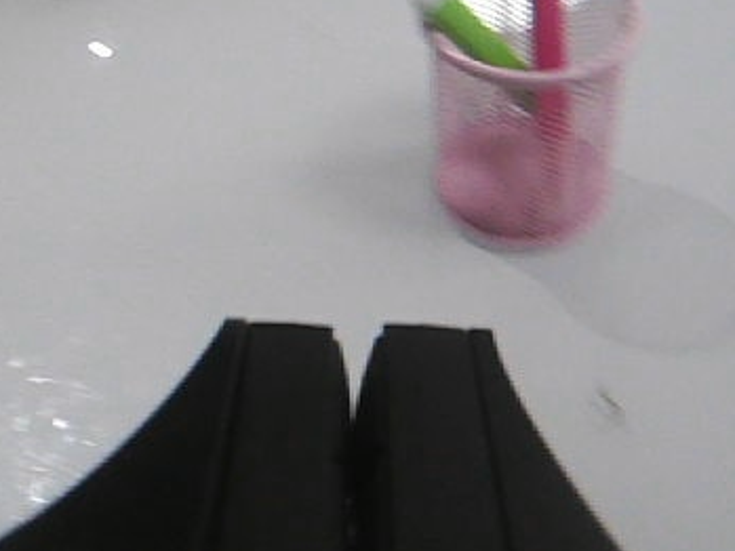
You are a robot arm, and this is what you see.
Q: What's the camera's distance to pixel column 384, row 297, in cm? Number only.
A: 44.5
Q: What's farther from the viewpoint: pixel column 173, row 1 or pixel column 55, row 377?
A: pixel column 173, row 1
Q: How far does pixel column 611, row 64 sit from pixel column 620, row 398, in cm? Number only.
A: 12.9
